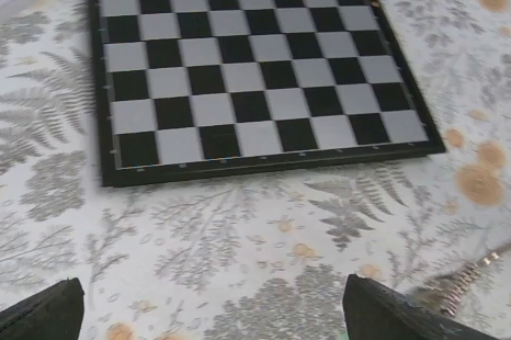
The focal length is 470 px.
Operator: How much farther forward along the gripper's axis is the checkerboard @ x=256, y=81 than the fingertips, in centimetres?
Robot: ~31 cm
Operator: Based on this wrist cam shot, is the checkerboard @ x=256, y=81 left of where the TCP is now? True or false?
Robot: false
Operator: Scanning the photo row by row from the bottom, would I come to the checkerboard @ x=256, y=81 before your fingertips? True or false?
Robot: false
